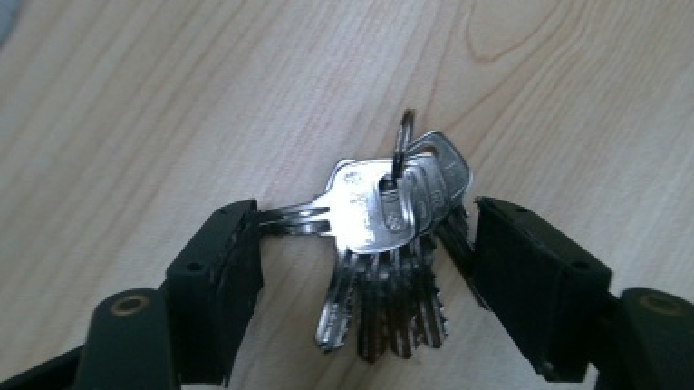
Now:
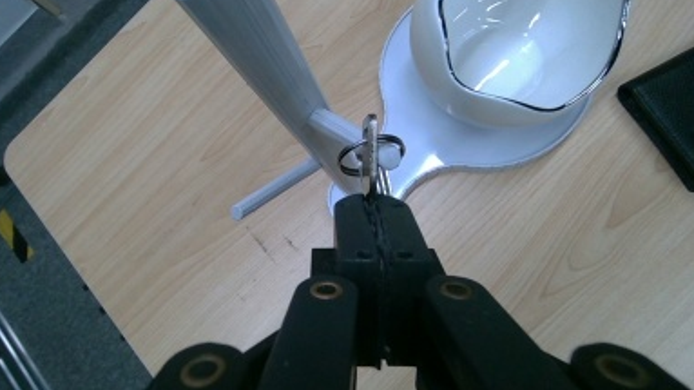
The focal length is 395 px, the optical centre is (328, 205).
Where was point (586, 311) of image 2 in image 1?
[529, 152]
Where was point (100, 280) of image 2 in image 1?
out of view
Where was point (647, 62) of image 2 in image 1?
out of view
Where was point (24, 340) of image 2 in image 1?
out of view
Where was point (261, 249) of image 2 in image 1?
out of view
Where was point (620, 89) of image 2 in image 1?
out of view
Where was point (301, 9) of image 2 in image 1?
out of view
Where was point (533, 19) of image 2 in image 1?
out of view
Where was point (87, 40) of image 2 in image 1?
out of view
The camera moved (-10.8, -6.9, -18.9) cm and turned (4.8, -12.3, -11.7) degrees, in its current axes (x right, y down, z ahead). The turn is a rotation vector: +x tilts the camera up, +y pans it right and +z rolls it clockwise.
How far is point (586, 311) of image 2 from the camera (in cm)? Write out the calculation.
Match in image 1: (529, 152)
Lens distortion: small
With the camera's turn undone = (529, 152) rotated by (-4.8, 12.3, 11.7) degrees = (654, 237)
Shift in y = 237 - 311 = -74 px
Pixels from centre = 237 - 205 = 32 px
Depth = (focal length × move down - pixels from centre × move ahead) / shift = (395 × (-6.9) - 32 × (-18.9)) / (-74) = (-2725.5 - (-604.8)) / (-74) = -2120.7 / (-74) = 28.7 cm
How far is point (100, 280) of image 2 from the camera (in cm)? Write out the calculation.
Match in image 1: out of view, so can't triangulate
Depth ≈ 36.7 cm
